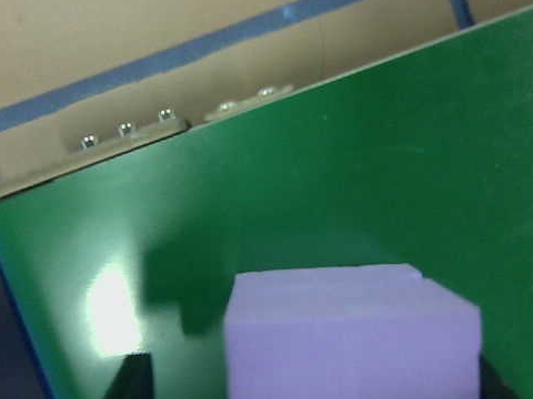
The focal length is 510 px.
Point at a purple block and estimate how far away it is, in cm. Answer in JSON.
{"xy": [355, 359], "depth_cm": 12.3}
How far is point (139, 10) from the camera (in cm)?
23.6
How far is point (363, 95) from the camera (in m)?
0.17
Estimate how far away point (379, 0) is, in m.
0.23
